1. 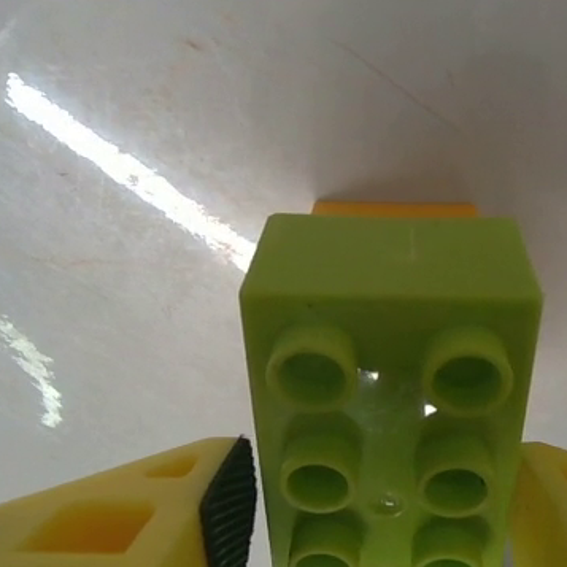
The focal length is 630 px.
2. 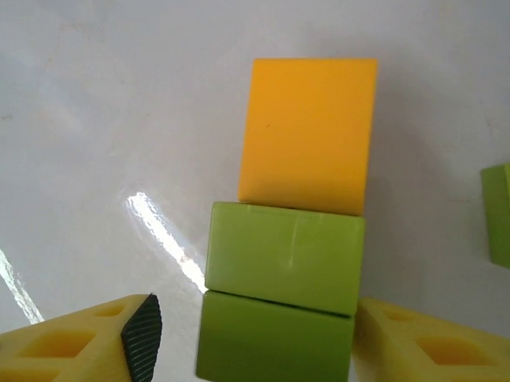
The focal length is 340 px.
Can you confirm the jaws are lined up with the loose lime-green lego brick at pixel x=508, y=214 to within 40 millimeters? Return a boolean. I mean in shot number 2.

False

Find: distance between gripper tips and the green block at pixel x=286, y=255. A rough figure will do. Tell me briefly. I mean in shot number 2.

26 millimeters away.

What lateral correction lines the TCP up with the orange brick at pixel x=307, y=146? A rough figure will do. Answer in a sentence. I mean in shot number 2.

That's 13 millimeters to the right.

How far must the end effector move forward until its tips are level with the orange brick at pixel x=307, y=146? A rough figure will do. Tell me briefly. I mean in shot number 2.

12 millimeters more.

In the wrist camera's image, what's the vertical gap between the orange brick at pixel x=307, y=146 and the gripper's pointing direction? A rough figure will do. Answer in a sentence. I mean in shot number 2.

Jog 43 millimeters up.

